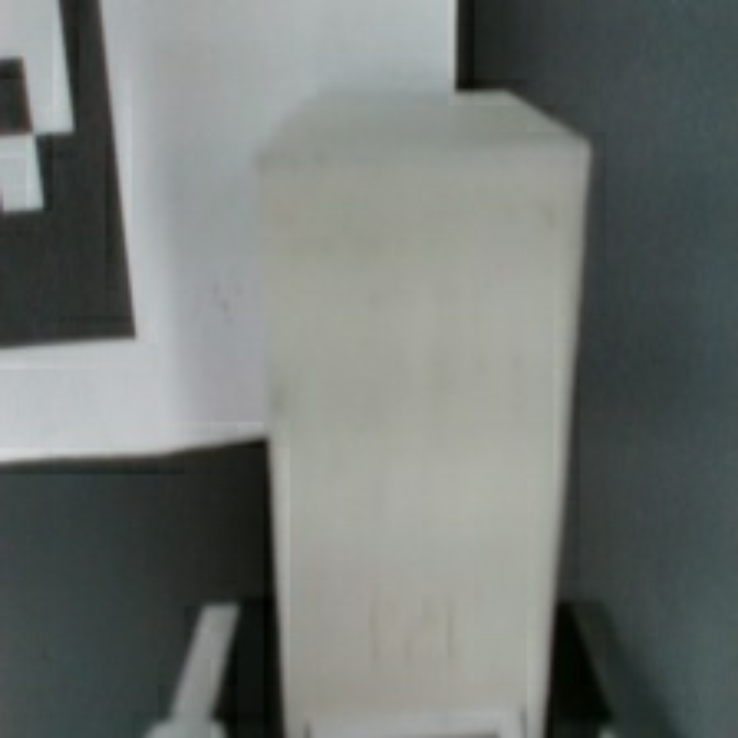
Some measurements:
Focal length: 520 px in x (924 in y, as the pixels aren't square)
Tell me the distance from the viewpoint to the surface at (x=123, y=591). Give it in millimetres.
Roughly 92mm

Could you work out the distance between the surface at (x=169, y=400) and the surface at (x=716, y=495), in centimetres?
Roughly 9.6cm

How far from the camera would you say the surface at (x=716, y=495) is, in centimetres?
Roughly 9.5cm

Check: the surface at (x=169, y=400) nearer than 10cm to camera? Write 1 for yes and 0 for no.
1

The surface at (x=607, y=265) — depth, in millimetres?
Roughly 85mm

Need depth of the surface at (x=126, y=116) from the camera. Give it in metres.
Roughly 0.076m

